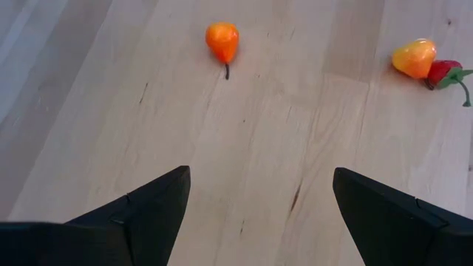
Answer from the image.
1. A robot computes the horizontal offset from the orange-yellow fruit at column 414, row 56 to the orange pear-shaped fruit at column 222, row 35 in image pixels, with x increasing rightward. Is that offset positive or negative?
Negative.
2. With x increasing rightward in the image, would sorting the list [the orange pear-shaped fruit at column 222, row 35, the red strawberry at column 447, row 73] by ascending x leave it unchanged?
Yes.
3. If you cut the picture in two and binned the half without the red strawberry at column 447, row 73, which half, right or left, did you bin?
Left.
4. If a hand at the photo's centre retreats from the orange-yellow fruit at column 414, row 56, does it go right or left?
Left.
